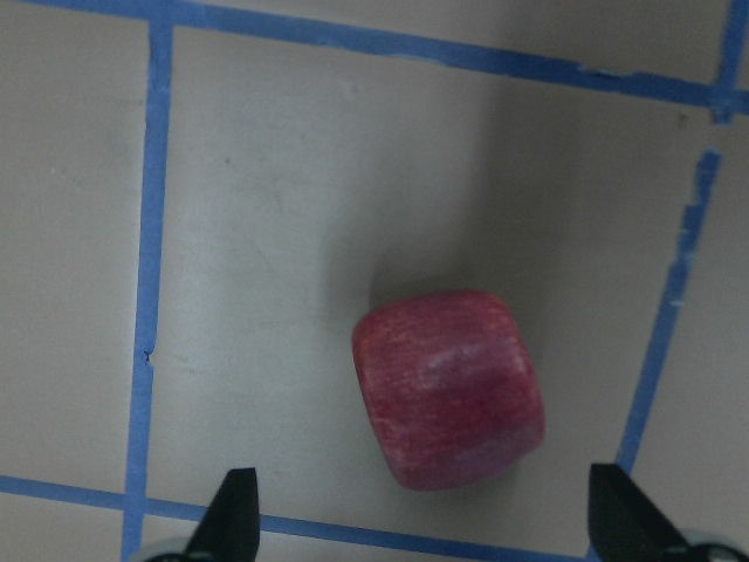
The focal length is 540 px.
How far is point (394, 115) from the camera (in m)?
0.21
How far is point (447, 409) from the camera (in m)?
0.20
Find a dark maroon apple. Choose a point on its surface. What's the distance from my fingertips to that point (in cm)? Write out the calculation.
Where the fingertips would meet: at (419, 477), depth ≈ 16.0 cm
Dark maroon apple: at (448, 383), depth ≈ 19.7 cm
Forward = object depth - fingertip depth = 19.7 - 16.0 = 3.7 cm
Right of the fingertips ≈ 1.3 cm
Down from the fingertips ≈ -2.1 cm
Straight-line distance = √(forward² + right² + down²) = √(3.7² + 1.3² + (-2.1)²) = 4.4 cm
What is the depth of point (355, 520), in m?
0.26
